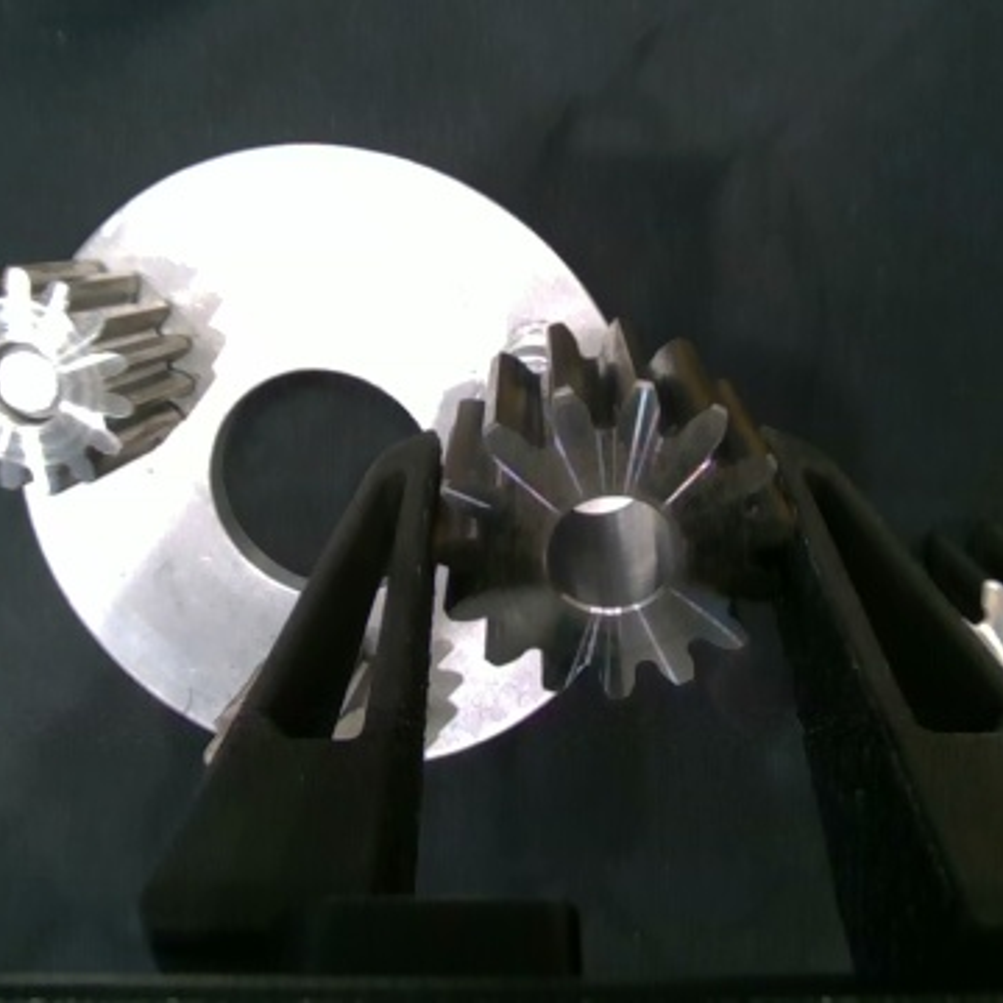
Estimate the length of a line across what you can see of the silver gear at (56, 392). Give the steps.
True size ≈ 4.0 cm
Opposite edges: (40, 267), (69, 485)
Apparent size = √((69 − 40)² + (485 − 267)²) = 220 px
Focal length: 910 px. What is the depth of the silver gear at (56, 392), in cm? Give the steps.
Distance = focal length × true size ÷ apparent size = 910 × 4.0 ÷ 220 = 16.5 cm
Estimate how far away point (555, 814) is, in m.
0.220
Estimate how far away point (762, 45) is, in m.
0.169
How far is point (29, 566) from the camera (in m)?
0.214
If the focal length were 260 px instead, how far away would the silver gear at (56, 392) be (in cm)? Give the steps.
Distance = focal length × true size ÷ apparent size = 260 × 4.0 ÷ 220 = 4.7 cm
